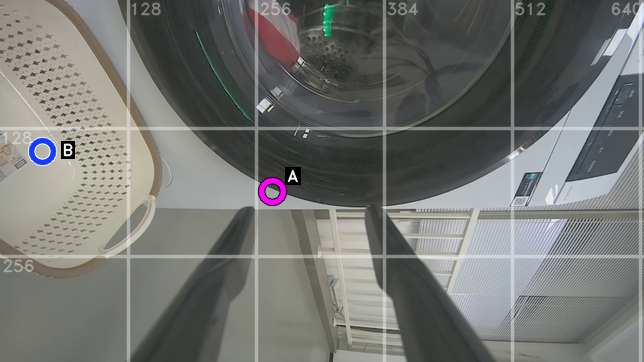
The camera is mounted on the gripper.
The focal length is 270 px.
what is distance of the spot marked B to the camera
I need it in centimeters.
Approximately 36.2cm

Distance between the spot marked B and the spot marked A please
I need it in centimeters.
Approximately 33.8cm

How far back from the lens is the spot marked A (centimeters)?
Approximately 42.3cm

